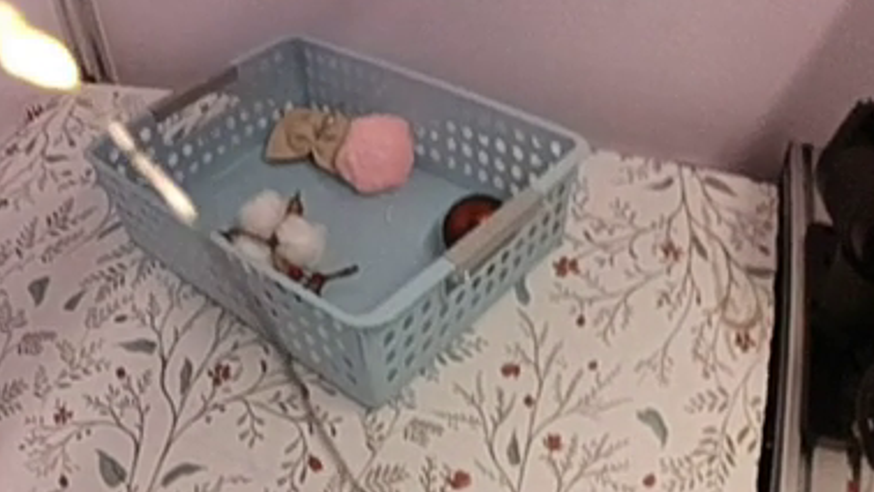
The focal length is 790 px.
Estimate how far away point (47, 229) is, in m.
0.580
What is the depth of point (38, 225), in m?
0.584
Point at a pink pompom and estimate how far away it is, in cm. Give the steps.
Location: (373, 160)
Opposite edges: (374, 116), (374, 192)
Span in pixels = 192 − 116 = 76 px
Physical span ≈ 5.7 cm
Depth = focal length × physical span / span in pixels = 790 × 5.7 / 76 = 59.2 cm
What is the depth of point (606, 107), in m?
0.668
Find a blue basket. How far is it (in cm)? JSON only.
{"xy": [384, 322], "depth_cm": 38.1}
